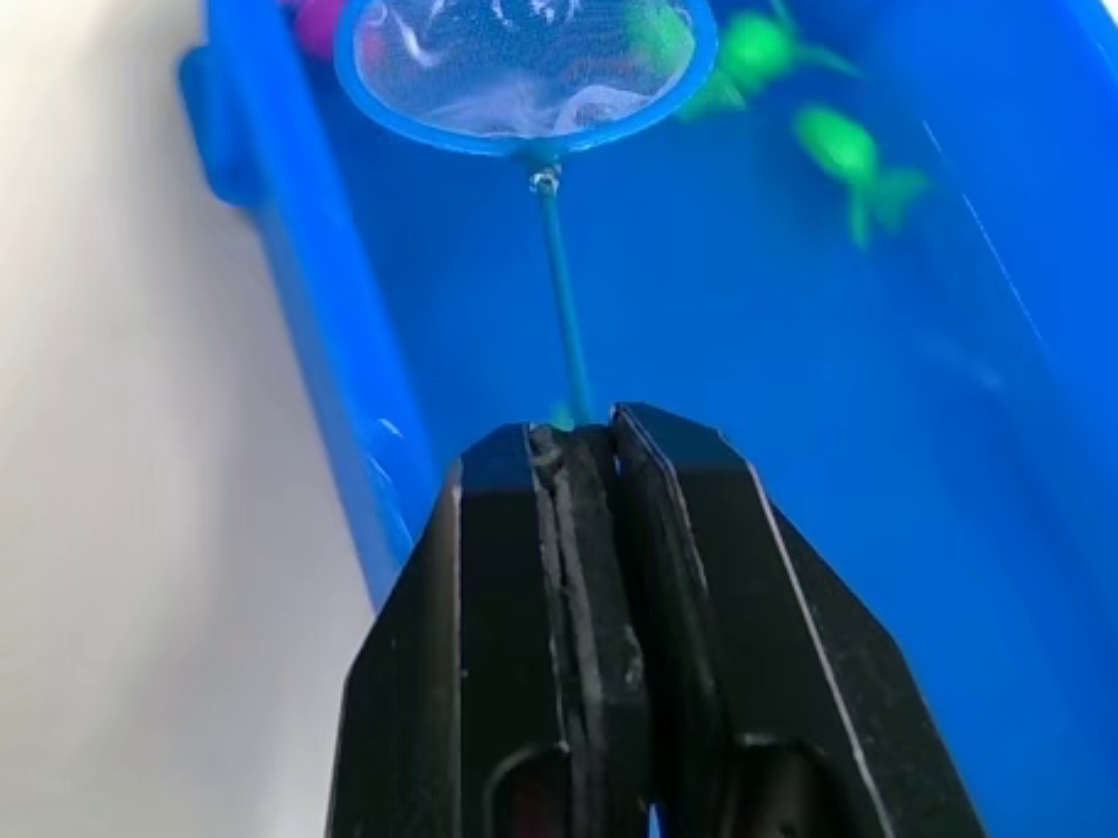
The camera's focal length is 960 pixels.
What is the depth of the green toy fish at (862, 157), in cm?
25.3
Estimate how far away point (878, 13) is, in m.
0.255
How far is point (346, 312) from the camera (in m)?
0.148
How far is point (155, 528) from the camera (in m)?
0.187
